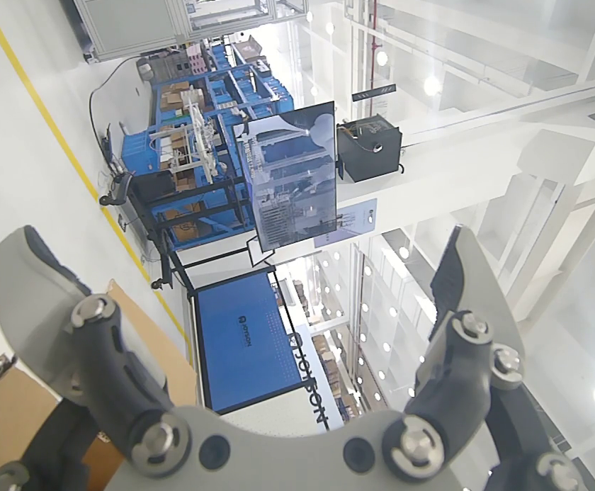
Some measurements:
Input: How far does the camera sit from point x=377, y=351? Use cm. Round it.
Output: 798 centimeters
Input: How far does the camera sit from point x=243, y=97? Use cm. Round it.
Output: 388 centimeters
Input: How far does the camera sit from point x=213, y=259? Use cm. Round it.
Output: 308 centimeters
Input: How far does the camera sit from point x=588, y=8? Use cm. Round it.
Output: 339 centimeters
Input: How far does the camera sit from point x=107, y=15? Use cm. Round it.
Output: 235 centimeters
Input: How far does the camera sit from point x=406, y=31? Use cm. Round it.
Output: 573 centimeters
